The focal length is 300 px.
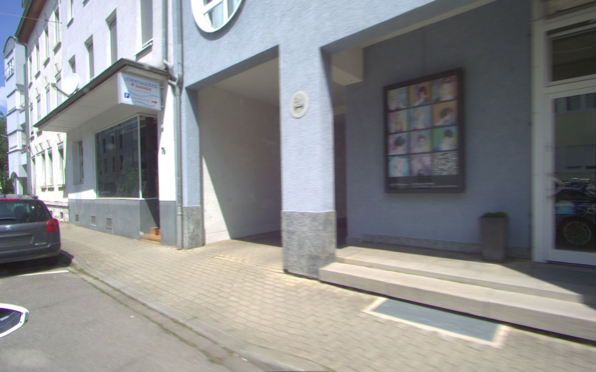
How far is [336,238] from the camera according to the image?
476cm

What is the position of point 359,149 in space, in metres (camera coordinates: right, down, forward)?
(1.22, -0.79, 6.03)

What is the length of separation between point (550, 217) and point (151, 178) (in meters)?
9.20

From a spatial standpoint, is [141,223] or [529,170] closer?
[529,170]

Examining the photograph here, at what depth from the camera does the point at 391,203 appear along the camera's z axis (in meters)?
5.63

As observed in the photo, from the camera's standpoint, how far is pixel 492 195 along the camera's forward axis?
4581 mm

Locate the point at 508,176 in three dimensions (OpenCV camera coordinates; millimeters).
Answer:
(3077, -212, 4455)

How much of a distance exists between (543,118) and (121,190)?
38.1 ft

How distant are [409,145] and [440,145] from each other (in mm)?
505

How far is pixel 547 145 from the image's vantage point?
4042 mm

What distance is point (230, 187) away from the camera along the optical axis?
27.5ft

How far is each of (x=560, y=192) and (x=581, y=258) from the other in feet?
2.76

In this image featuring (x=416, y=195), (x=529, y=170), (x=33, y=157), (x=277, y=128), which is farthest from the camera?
(x=33, y=157)

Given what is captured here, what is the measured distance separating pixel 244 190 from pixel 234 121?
6.27ft

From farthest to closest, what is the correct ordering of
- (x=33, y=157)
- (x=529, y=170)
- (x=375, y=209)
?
(x=33, y=157)
(x=375, y=209)
(x=529, y=170)

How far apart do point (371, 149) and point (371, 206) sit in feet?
3.50

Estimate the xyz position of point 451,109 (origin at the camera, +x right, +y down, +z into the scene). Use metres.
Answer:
(2.42, -1.24, 4.80)

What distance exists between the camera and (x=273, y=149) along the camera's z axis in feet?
32.4

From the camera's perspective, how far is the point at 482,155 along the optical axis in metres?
4.66

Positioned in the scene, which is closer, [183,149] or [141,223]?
[183,149]

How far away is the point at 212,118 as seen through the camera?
7897 mm

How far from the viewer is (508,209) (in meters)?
4.46
